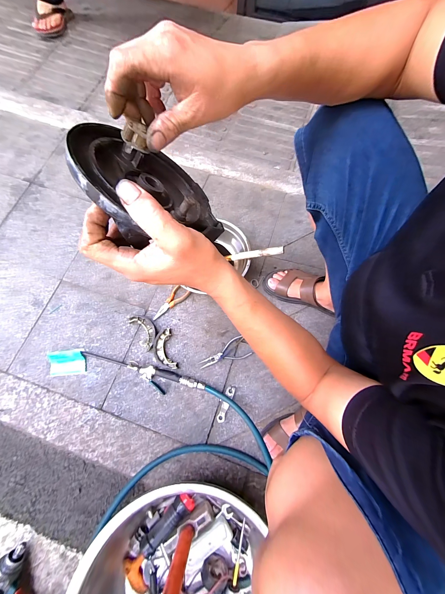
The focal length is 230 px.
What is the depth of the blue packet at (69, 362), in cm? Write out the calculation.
Opposite edges: (48, 362), (86, 362)
Physical span parallel to the image plane ≈ 10.7 cm
Span in pixels = 86 − 48 = 38 px
Depth = focal length × physical span / span in pixels = 230 × 10.7 / 38 = 64.8 cm
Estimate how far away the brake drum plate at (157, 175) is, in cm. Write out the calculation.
Opposite edges: (68, 131), (223, 231)
Physical span parallel to the image plane ≈ 19.6 cm
Span in pixels = √((223 − 68)² + (231 − 131)²) = 184 px
Depth = focal length × physical span / span in pixels = 230 × 19.6 / 184 = 24.5 cm
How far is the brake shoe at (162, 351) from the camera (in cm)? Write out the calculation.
Opposite edges: (166, 328), (174, 369)
Physical span parallel to the image plane ≈ 12.2 cm
Span in pixels = √((174 − 166)² + (369 − 328)²) = 42 px
Depth = focal length × physical span / span in pixels = 230 × 12.2 / 42 = 66.8 cm
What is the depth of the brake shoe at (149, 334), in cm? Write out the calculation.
Opposite edges: (131, 316), (150, 350)
Physical span parallel to the image plane ≈ 11.5 cm
Span in pixels = √((150 − 131)² + (350 − 316)²) = 39 px
Depth = focal length × physical span / span in pixels = 230 × 11.5 / 39 = 67.8 cm
